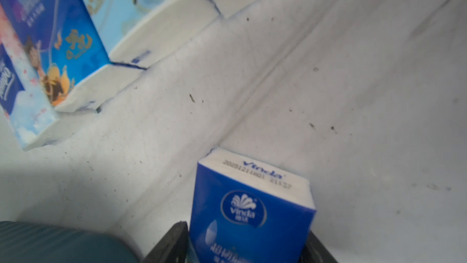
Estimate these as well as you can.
end effector lateral offset to the blue pack at pixel <250, 214>: Right 0.4cm.
hand move to the box at pixel <53, 253>: Left 12.9cm; down 3.4cm; forward 0.8cm.
Image vertical correction to aim the fingers at the blue pack at pixel <250, 214>: Up.
